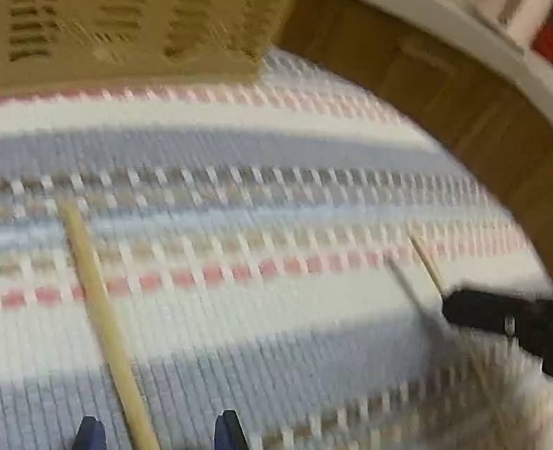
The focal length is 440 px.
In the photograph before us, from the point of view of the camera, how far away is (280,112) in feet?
0.93

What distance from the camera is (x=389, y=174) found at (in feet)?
0.95

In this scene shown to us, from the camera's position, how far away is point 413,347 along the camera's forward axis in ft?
0.66

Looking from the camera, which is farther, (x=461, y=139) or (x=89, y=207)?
(x=461, y=139)

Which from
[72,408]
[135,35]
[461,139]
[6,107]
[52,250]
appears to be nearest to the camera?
[72,408]

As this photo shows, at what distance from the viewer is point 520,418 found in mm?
211

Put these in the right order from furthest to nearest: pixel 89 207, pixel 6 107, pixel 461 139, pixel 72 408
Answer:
1. pixel 461 139
2. pixel 6 107
3. pixel 89 207
4. pixel 72 408

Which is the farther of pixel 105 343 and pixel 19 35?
pixel 19 35

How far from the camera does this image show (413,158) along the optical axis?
0.33m

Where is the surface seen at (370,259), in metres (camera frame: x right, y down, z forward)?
(0.050, 0.016, 0.225)

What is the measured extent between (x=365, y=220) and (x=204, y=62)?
0.13 m

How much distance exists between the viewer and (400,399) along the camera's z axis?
178 mm

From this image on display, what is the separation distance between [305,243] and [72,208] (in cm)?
10.8

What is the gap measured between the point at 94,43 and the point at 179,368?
0.17 meters

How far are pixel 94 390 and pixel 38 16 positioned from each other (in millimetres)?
177

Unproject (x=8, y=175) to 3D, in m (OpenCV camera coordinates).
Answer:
(-0.114, -0.027, 0.165)

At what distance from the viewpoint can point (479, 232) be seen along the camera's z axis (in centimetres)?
30.7

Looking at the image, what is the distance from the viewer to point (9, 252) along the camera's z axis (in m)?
0.14

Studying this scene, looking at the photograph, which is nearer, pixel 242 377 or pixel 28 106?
pixel 242 377

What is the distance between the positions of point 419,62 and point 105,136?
0.56 metres

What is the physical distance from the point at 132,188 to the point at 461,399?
0.19 metres

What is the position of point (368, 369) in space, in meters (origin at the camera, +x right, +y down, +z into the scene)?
(0.042, 0.060, 0.180)

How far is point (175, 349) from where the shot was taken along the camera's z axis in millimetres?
147
